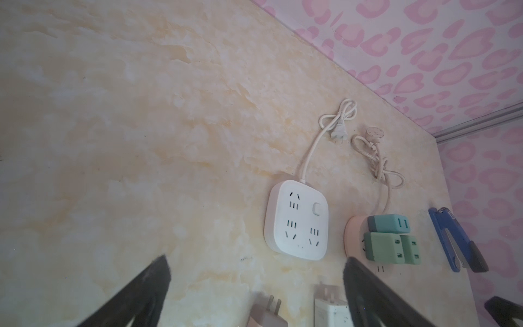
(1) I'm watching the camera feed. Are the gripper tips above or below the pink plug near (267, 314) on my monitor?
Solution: Above.
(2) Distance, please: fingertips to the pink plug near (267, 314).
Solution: Roughly 6.5 inches.
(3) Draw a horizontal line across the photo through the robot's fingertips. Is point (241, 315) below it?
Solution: Yes.
